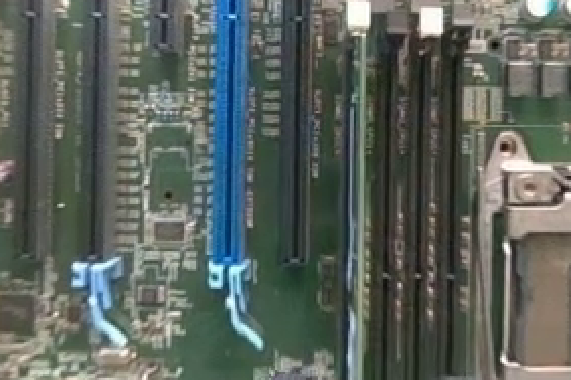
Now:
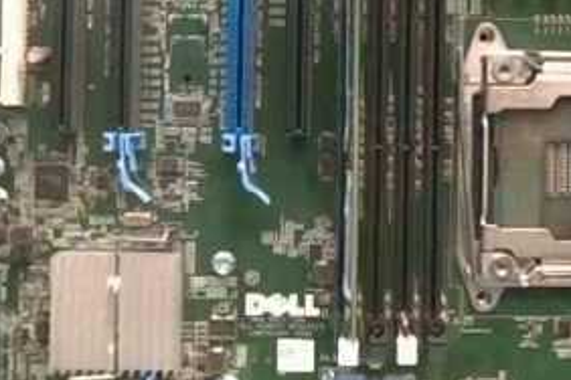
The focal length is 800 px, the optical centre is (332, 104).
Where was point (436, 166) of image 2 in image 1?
[451, 296]
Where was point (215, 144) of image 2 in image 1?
[201, 271]
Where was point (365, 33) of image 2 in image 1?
[371, 145]
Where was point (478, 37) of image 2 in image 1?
[499, 148]
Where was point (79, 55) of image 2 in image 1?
[46, 170]
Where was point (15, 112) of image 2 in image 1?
out of view
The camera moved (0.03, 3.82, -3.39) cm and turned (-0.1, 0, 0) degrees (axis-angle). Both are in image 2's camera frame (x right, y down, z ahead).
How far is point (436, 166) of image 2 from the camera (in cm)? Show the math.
In image 1: (451, 296)
Lens distortion: small
Without the rotation = (451, 296) rotated by (0.1, 0, 0) degrees = (451, 295)
Disparity in y = 295 - 166 = 129 px
Pixels from centre = 295 - 104 = 191 px
Depth = (focal length * move down - pixels from centre * move ahead) / disparity = (800 * 3.82 - 191 * (-3.39)) / 129 = (3056 - (-647.49)) / 129 = 3703.49 / 129 = 28.7 cm
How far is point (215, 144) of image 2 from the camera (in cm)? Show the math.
In image 1: (201, 271)
Lens distortion: small
Without the rotation = (201, 271) rotated by (0.1, 0, 0) degrees = (201, 270)
Disparity in y = 270 - 144 = 126 px
Pixels from centre = 270 - 104 = 166 px
Depth = (focal length * move down - pixels from centre * move ahead) / disparity = (800 * 3.82 - 166 * (-3.39)) / 126 = (3056 - (-562.74)) / 126 = 3618.74 / 126 = 28.7 cm
